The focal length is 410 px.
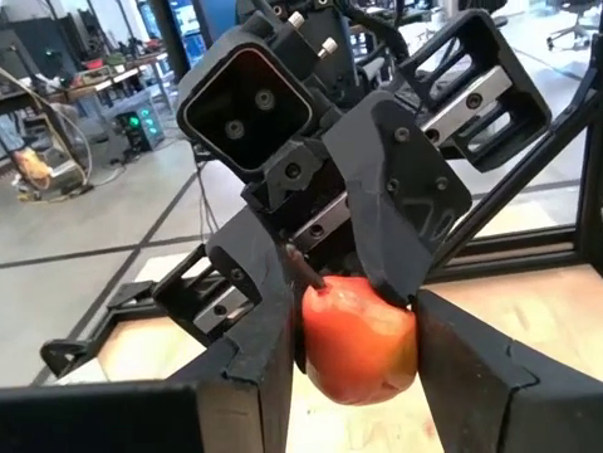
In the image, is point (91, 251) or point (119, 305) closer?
point (119, 305)

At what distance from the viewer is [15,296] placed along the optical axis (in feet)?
8.89

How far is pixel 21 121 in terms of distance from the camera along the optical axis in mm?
4455

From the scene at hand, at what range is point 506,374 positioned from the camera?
0.06 meters

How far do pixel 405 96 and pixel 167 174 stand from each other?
4234 millimetres

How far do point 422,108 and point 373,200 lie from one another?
0.06m

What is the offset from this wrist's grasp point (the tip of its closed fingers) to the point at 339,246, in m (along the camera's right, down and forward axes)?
(0.003, -0.011, 0.073)

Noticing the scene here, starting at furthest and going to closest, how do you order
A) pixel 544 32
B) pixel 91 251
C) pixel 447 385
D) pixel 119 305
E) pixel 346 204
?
pixel 544 32 > pixel 91 251 > pixel 119 305 > pixel 346 204 > pixel 447 385

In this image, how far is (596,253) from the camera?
0.53m

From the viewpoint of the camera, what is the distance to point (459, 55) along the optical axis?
0.16 m

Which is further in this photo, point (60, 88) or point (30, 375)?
point (60, 88)

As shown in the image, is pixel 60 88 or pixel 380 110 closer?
pixel 380 110

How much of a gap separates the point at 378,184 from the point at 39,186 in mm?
5154

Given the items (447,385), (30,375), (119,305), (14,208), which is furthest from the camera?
(14,208)

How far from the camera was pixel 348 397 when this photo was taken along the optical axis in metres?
0.09

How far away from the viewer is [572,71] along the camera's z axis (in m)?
3.97

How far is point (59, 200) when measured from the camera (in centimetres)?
418.4

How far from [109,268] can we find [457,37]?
2930 mm

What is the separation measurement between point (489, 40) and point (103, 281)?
284.5cm

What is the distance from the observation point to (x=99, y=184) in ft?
14.24

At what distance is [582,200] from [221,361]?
0.59 meters

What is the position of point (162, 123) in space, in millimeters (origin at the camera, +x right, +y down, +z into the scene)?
(-1812, -1339, 5393)

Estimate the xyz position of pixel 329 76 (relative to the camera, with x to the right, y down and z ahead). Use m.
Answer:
(0.015, -0.078, 0.212)

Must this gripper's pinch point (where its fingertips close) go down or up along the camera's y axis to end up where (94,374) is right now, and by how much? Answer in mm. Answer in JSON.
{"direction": "down", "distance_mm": 110}

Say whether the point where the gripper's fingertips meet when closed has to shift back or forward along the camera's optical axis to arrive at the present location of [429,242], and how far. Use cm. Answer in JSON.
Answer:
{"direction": "forward", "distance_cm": 4.7}

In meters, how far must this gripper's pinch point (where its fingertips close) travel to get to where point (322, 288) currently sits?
0.01

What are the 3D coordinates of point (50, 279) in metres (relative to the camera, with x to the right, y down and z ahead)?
(-1.694, 0.362, 2.793)
